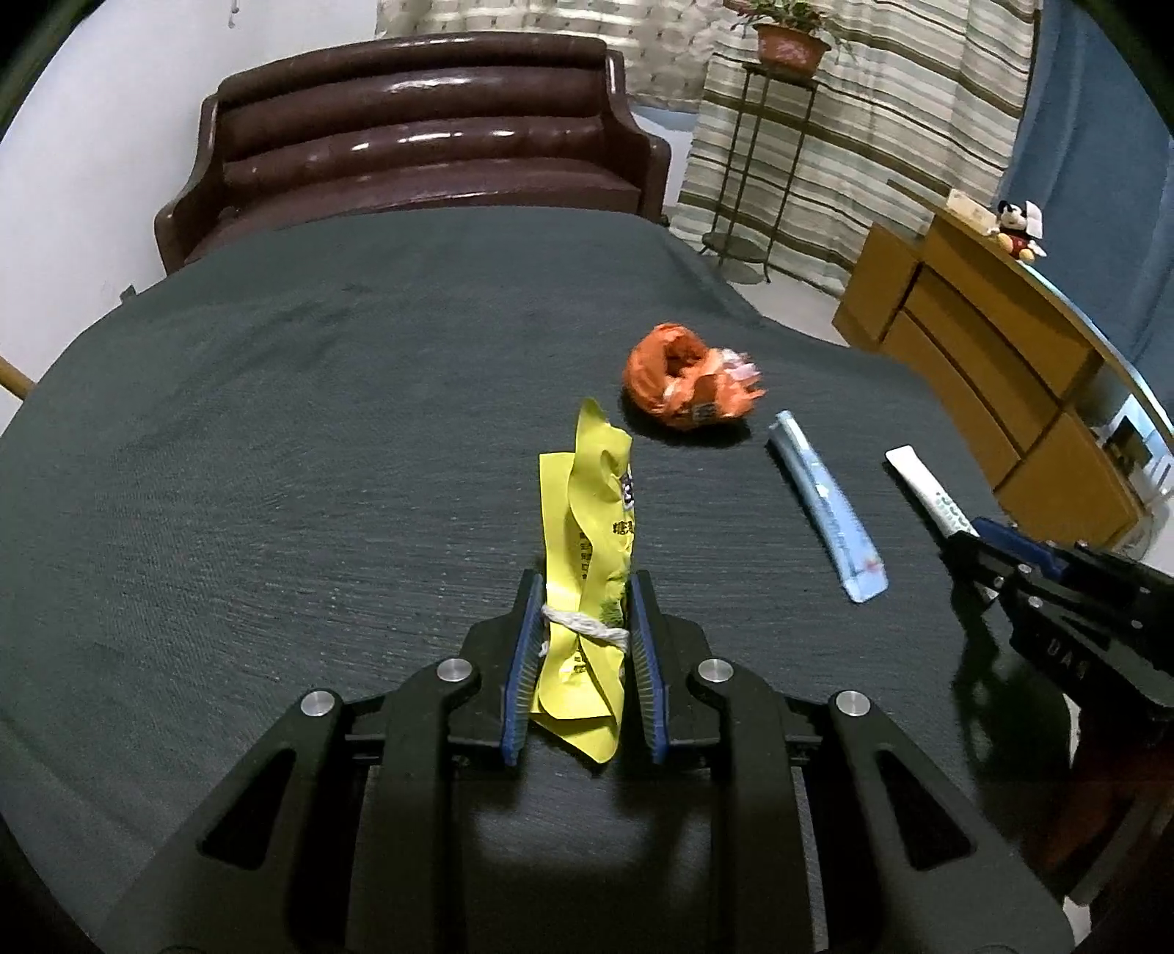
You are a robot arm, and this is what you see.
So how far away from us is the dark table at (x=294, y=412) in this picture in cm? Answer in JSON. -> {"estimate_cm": 18.0}
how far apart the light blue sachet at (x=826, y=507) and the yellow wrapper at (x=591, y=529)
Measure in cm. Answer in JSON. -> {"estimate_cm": 11.1}
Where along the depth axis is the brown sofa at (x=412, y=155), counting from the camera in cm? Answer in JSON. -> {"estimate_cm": 135.3}
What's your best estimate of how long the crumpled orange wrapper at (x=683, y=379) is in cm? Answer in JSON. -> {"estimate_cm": 5.8}
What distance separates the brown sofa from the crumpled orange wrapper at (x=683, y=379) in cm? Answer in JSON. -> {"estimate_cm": 184.6}
